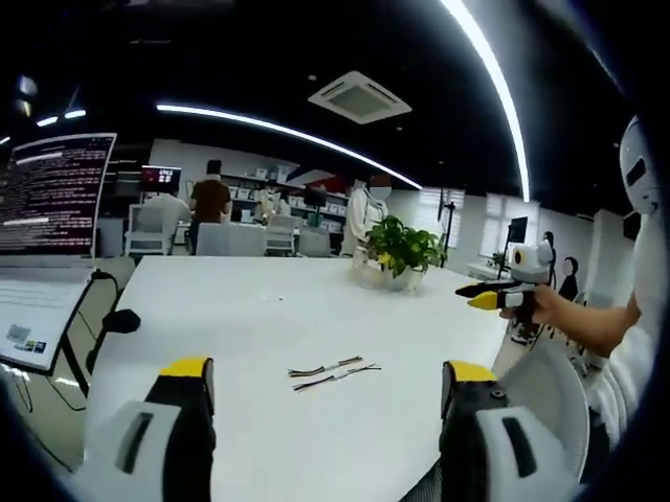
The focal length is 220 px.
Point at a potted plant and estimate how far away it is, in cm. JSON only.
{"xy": [403, 250], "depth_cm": 92.0}
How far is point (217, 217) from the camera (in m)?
2.26
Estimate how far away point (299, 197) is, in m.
5.82
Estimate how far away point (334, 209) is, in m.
6.13
